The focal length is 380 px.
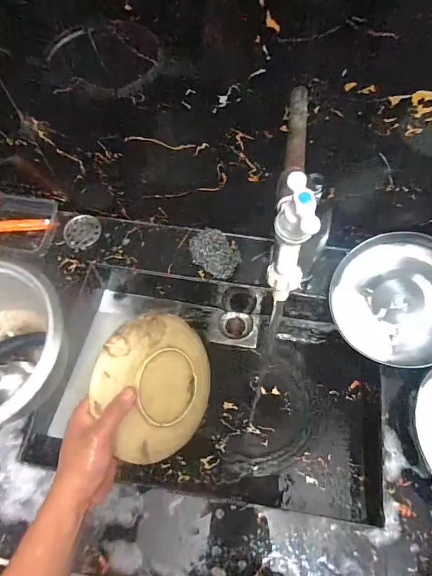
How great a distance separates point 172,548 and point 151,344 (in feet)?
0.929

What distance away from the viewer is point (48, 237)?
732 millimetres

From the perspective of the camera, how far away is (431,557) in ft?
1.578

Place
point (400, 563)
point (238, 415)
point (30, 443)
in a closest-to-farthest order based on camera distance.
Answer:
point (400, 563)
point (30, 443)
point (238, 415)

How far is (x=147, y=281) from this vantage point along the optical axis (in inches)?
30.62

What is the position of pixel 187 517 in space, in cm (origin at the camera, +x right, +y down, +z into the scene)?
(-3.9, 31.8, 52.2)

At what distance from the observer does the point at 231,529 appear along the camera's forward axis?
511mm

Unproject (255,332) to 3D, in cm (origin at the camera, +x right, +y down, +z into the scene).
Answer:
(8.1, 9.1, 76.8)

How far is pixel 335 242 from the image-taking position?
680mm

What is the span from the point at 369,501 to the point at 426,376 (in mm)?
215

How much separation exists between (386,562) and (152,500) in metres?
0.324

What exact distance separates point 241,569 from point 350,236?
1.756 ft

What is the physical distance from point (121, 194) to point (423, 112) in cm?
50.3

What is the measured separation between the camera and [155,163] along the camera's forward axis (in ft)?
2.287

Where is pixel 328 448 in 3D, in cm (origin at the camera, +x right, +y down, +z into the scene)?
(19.0, 27.0, 62.6)

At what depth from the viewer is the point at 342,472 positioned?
60.2 cm

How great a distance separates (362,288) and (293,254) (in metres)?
0.361

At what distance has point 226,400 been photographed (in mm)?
679

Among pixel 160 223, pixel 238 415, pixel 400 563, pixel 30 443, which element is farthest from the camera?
pixel 160 223

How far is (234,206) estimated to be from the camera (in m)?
0.729

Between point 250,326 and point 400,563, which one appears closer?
point 400,563

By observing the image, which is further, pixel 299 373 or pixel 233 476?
pixel 299 373

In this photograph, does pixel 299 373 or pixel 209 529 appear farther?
pixel 299 373
